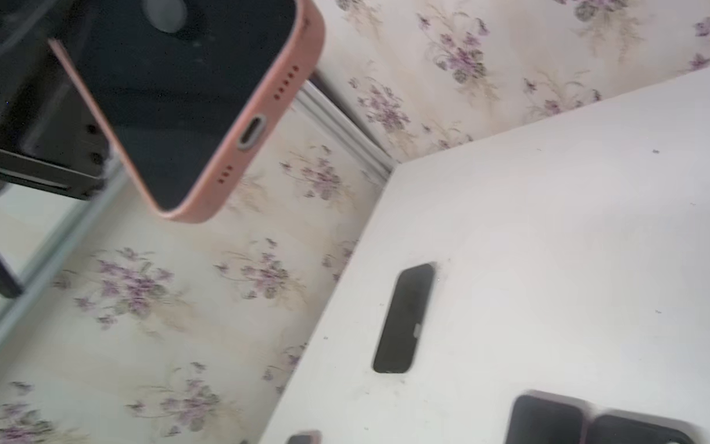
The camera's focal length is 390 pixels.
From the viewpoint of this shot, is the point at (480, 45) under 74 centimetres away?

Yes

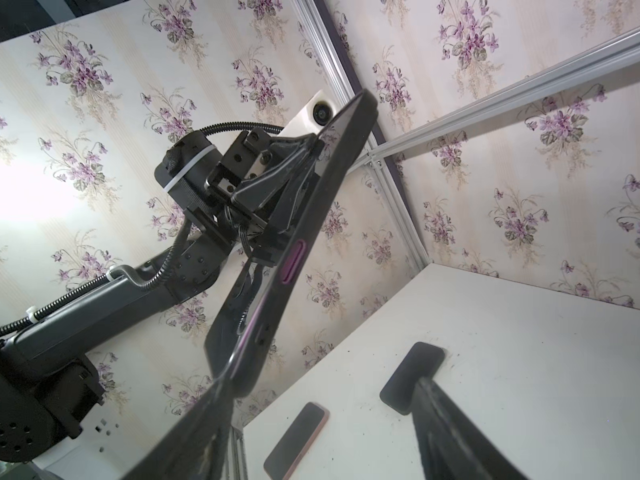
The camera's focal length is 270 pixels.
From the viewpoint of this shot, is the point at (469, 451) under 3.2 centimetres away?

No

